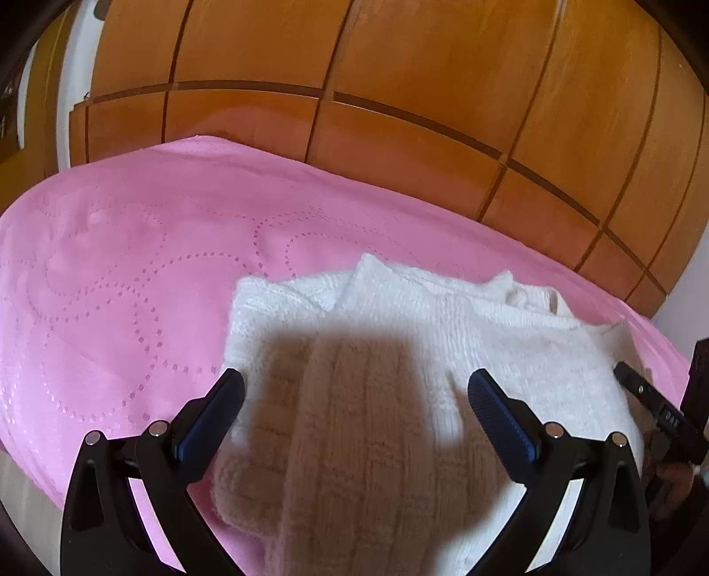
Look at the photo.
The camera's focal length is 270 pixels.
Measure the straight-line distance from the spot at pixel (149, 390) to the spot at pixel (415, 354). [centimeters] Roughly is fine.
14cm
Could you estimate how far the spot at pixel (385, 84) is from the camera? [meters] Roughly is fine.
0.38m
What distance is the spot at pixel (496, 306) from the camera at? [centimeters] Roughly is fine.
22cm
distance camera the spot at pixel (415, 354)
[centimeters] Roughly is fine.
14cm
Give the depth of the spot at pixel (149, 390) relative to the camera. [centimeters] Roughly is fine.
11cm
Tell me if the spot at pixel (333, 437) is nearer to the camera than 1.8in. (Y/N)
N
